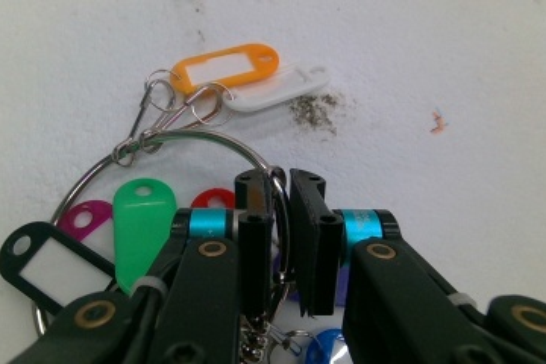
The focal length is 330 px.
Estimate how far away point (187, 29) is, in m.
0.15
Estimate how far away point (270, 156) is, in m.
0.14
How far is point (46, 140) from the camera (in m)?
0.13
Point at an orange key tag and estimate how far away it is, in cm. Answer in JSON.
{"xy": [235, 65], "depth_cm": 13.6}
